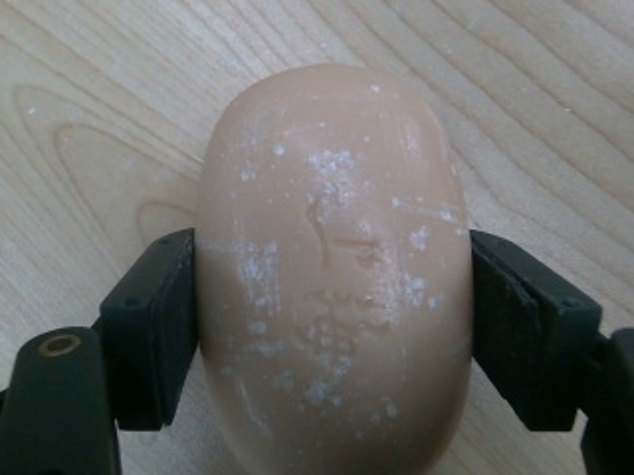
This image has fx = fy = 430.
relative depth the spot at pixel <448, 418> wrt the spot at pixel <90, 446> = 2.9 cm.
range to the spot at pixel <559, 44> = 11.3 cm.
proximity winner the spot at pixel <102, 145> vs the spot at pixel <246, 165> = The spot at pixel <246, 165>.
